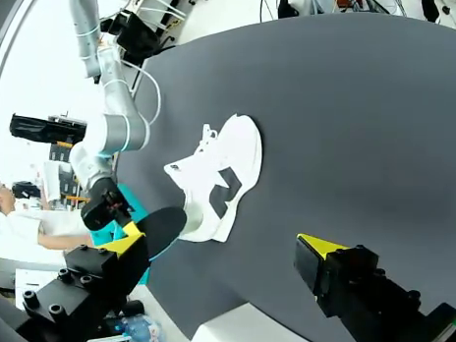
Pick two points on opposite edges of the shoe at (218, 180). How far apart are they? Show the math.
True size ~ 23.9 cm
Endpoints: (206, 125), (229, 232)
Apparent size = sqrt((229 - 206)**2 + (232 - 125)**2) = 109 px
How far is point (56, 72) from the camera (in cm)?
209.6
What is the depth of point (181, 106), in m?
0.680
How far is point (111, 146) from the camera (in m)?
0.474
